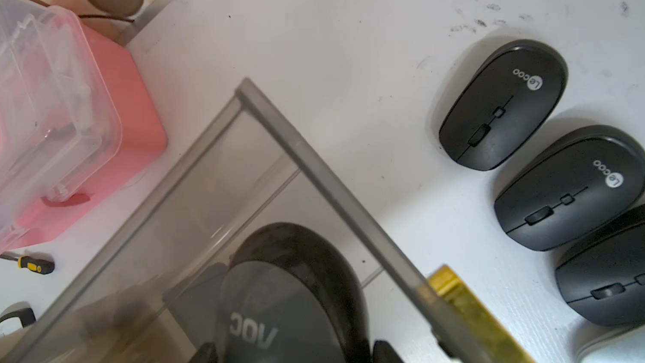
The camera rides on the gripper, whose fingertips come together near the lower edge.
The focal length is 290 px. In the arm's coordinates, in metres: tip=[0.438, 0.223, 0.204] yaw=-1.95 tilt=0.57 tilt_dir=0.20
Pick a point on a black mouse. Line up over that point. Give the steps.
Black mouse: at (626, 273)
Going straight down, the gripper lands at: (290, 362)
Offset right in the image ~ 0.181 m
Offset up in the image ~ 0.004 m
Image right, in the arm's axes = (cos(yaw), sin(yaw)) = (cos(-1.95), sin(-1.95)) = (-0.370, -0.929)
Image up, in the arm's axes = (-sin(yaw), cos(yaw)) = (0.929, -0.370)
Move = offset right * image right + offset up * image up = 0.181 * (-0.370, -0.929) + 0.004 * (0.929, -0.370) = (-0.063, -0.170) m
Target = tip + move = (0.438, 0.223) + (-0.063, -0.170) = (0.375, 0.053) m
Length of the move = sqrt((-0.063)**2 + (-0.170)**2) = 0.181 m
Lined up to begin with (within 0.02 m)? 0.181 >= 0.02, so no
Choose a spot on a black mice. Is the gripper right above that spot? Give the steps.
Black mice: at (509, 98)
Going straight down, the gripper lands at: (290, 362)
Offset right in the image ~ 0.112 m
Offset up in the image ~ 0.120 m
Image right, in the arm's axes = (cos(yaw), sin(yaw)) = (cos(-1.95), sin(-1.95)) = (-0.370, -0.929)
Image up, in the arm's axes = (-sin(yaw), cos(yaw)) = (0.929, -0.370)
Move = offset right * image right + offset up * image up = 0.112 * (-0.370, -0.929) + 0.120 * (0.929, -0.370) = (0.070, -0.148) m
Target = tip + move = (0.438, 0.223) + (0.070, -0.148) = (0.508, 0.075) m
Length of the move = sqrt(0.070**2 + (-0.148)**2) = 0.164 m
Lined up (within 0.02 m)? 0.164 >= 0.02, so no
